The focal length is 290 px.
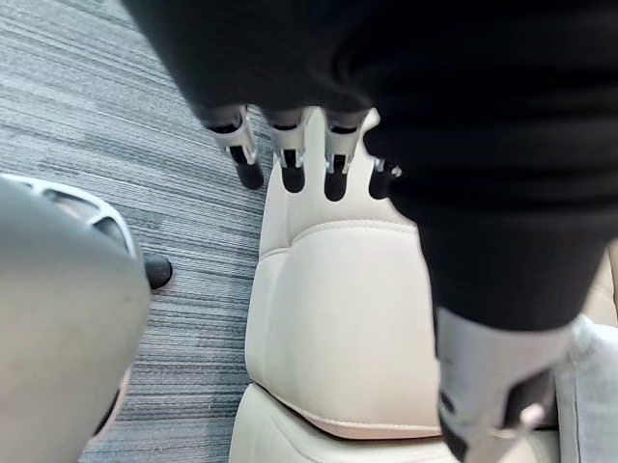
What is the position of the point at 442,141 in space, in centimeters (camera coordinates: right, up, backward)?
(2.0, 1.5, -4.5)

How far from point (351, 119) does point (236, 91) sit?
0.174 feet

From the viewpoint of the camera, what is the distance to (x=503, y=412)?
2.87 inches

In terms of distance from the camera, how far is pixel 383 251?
286mm

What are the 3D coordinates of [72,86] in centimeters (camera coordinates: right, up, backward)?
(-42.9, 27.2, -50.9)

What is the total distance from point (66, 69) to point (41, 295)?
57.8cm

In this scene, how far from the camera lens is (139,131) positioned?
1.786 feet

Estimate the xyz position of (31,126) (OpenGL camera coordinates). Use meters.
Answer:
(-0.468, 0.187, -0.472)

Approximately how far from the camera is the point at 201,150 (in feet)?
1.94

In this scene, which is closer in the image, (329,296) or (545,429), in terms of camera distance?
(329,296)

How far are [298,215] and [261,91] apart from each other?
288mm

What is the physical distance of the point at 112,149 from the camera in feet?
1.71

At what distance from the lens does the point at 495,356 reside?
0.06m

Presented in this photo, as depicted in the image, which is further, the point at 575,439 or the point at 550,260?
the point at 575,439

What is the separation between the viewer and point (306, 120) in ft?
0.43

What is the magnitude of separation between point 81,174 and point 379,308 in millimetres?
537

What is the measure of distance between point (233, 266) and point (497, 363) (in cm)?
55.7

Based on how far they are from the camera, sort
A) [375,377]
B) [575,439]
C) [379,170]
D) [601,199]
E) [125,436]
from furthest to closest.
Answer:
[125,436] → [575,439] → [375,377] → [379,170] → [601,199]

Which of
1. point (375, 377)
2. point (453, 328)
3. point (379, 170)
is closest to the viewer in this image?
point (453, 328)

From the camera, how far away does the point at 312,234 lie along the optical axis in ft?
1.03

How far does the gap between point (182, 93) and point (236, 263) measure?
1.726 feet

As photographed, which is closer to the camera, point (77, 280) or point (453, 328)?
point (453, 328)

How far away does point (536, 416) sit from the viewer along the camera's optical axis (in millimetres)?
73
